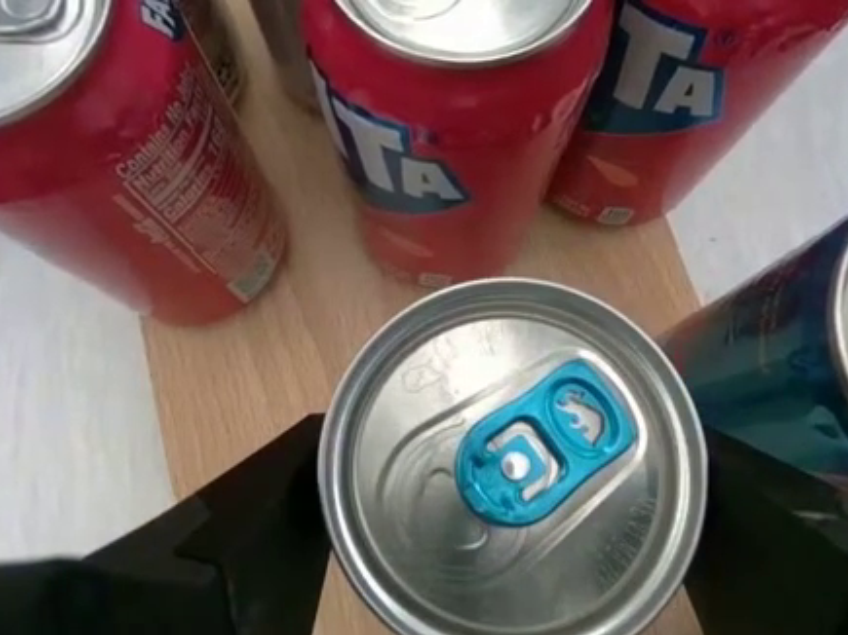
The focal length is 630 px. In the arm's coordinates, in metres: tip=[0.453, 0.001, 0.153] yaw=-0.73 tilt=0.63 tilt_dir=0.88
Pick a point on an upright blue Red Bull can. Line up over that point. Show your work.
Upright blue Red Bull can: at (513, 474)
Where the gripper would land: (495, 459)
Error right in the picture ≈ 0.000 m
Error up in the picture ≈ -0.005 m
Picture right, in the arm's axes = (cos(yaw), sin(yaw)) = (cos(-0.73), sin(-0.73)) = (0.745, -0.667)
Picture up, in the arm's axes = (-sin(yaw), cos(yaw)) = (0.667, 0.745)
Move = error right × picture right + error up × picture up = 0.000 × (0.745, -0.667) + (-0.005) × (0.667, 0.745) = (-0.003, -0.004) m
Target = tip + move = (0.453, 0.001) + (-0.003, -0.004) = (0.450, -0.003) m
Length of the move = √((-0.003)² + (-0.004)²) = 0.005 m
Lined up before the move (within 0.02 m)? 0.005 < 0.02, so yes
